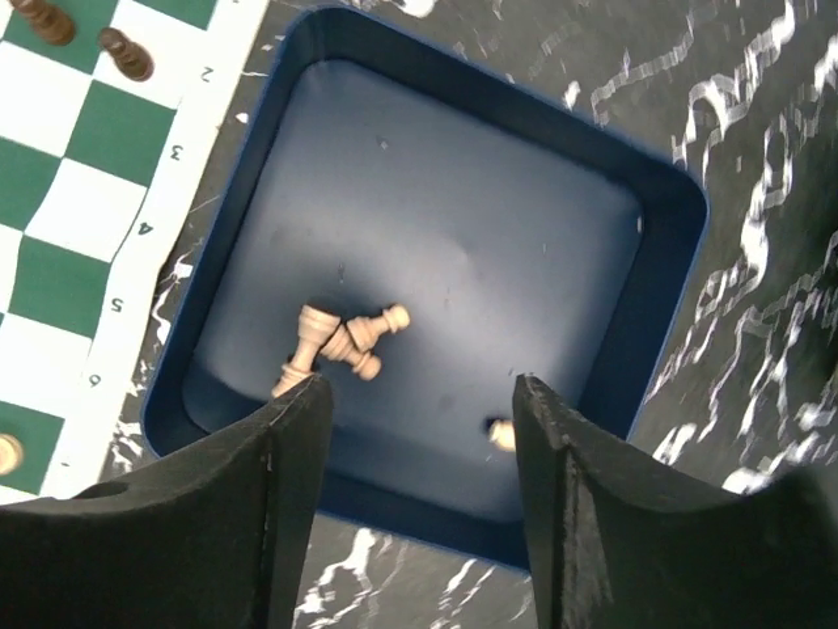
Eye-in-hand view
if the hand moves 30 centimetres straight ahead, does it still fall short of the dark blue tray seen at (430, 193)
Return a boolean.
False
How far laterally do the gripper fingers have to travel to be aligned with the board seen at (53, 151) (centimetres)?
Left: 16.1 centimetres.
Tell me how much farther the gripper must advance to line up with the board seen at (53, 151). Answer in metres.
About 0.131 metres.
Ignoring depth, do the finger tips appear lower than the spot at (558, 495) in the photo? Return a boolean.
False.
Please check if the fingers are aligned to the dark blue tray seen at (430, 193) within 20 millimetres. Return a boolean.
False
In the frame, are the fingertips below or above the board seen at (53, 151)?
Below.
